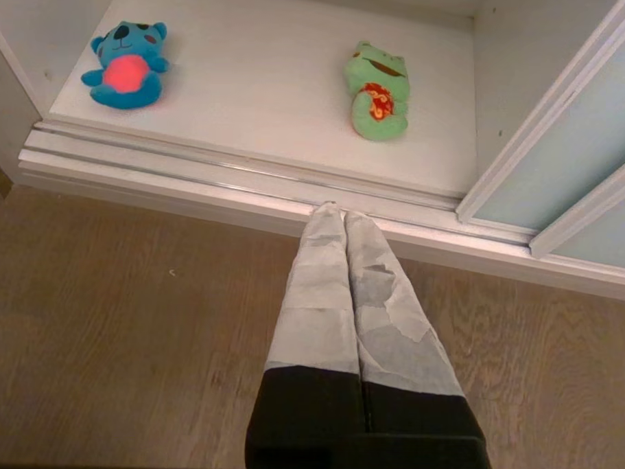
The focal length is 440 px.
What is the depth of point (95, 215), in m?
0.781
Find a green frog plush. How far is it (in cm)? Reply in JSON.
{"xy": [376, 72], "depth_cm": 77.3}
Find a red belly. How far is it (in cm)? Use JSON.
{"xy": [125, 72], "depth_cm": 73.4}
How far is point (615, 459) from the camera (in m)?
0.696
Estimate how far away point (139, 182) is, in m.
0.740
